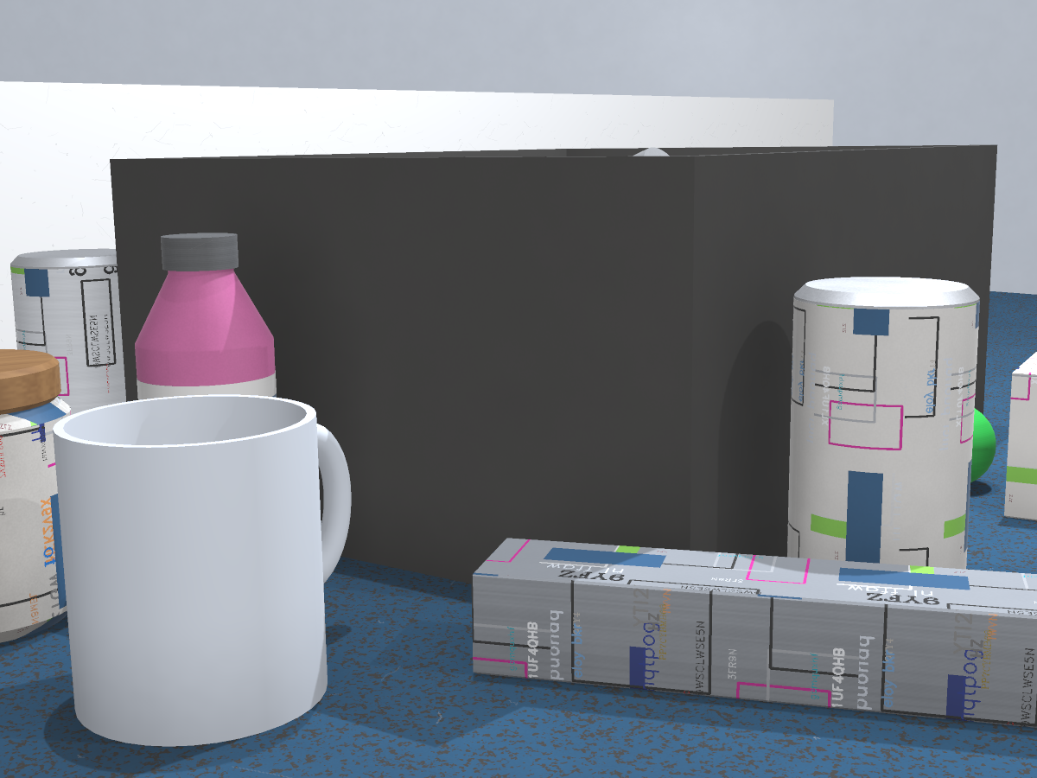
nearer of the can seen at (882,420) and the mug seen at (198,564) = mug
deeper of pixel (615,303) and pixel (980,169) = pixel (980,169)
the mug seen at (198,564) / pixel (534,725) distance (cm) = 11.3
